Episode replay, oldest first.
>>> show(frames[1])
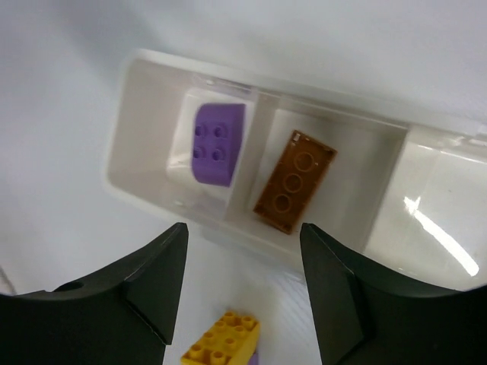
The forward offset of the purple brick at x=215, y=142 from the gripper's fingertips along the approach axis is 81 mm.
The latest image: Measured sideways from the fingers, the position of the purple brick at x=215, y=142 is 20 mm to the left.
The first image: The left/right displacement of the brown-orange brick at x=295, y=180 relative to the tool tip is 35 mm to the right.
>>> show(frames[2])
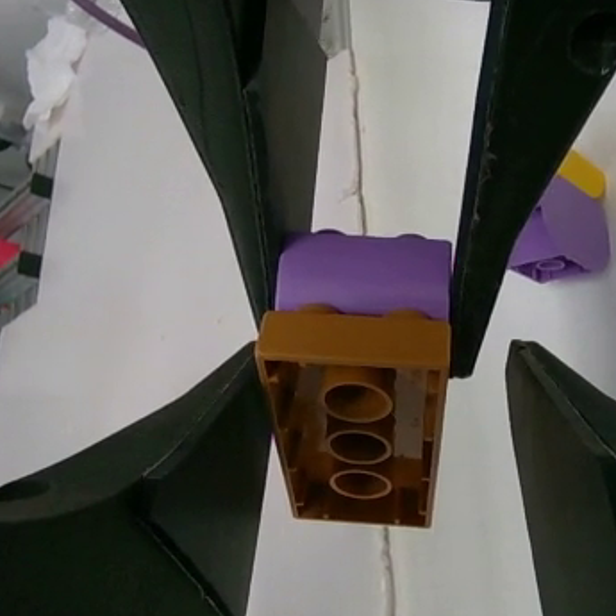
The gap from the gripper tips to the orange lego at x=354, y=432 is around 22 mm.
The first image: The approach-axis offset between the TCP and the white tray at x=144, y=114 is 103 mm.
